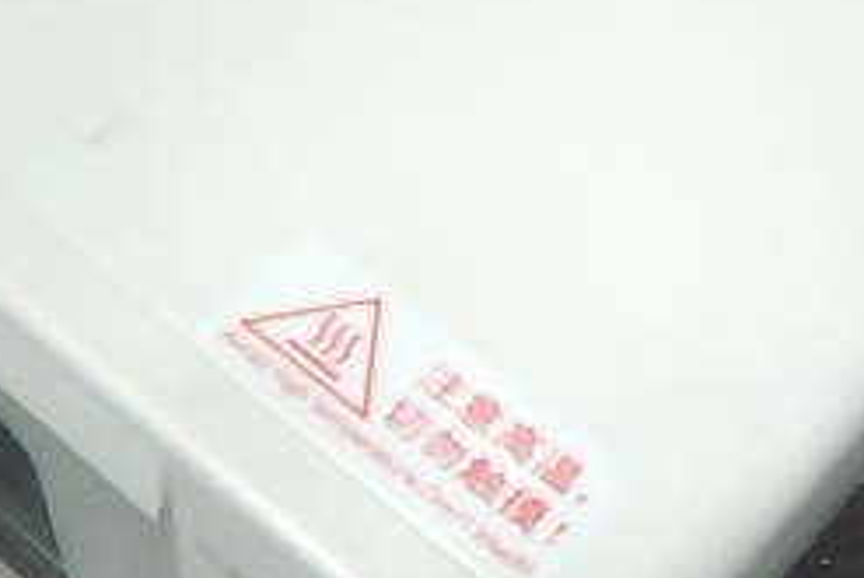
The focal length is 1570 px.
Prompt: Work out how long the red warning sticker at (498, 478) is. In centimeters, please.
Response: I'd say 5.1 cm.

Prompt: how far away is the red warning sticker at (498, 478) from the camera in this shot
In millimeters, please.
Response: Somewhere near 189 mm.

